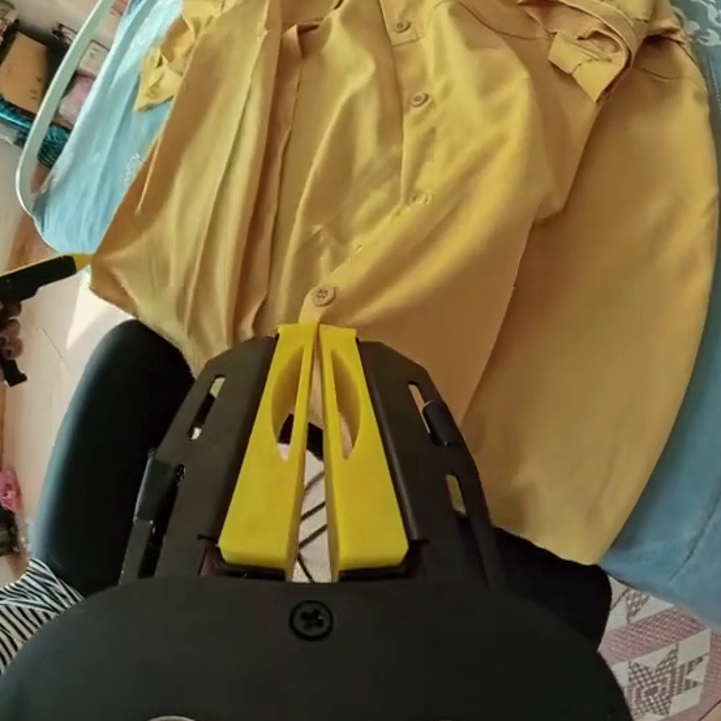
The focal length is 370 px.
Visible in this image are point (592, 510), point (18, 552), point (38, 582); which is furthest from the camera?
point (18, 552)

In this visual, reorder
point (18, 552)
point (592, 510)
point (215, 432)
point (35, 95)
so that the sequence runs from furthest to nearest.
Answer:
point (18, 552) > point (35, 95) > point (592, 510) > point (215, 432)

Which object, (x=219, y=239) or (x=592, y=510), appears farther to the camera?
(x=219, y=239)

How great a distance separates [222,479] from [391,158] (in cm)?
25.1

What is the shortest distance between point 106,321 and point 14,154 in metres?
1.571

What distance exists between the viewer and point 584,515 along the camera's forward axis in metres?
0.175

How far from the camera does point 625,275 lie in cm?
18.0

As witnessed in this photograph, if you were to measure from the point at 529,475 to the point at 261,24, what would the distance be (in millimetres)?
452

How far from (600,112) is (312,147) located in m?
0.223

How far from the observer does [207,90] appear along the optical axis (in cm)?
29.8

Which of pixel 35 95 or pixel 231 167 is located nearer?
pixel 231 167

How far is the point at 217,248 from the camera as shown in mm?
300

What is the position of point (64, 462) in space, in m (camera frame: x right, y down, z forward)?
(-0.299, 0.112, 0.289)

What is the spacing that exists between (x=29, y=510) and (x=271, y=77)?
2799 mm

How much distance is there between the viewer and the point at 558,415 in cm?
18.9

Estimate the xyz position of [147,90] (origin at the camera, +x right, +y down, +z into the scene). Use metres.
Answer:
(-0.294, -0.390, 0.376)

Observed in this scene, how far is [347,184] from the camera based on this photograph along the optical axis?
256mm

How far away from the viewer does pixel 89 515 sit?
0.907 ft

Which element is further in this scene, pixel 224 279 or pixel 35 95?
pixel 35 95

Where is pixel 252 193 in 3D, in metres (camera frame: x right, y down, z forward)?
(-0.089, -0.142, 0.280)

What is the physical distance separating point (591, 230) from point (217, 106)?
355mm

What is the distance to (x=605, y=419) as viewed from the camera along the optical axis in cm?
17.8

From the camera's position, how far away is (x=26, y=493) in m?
1.661
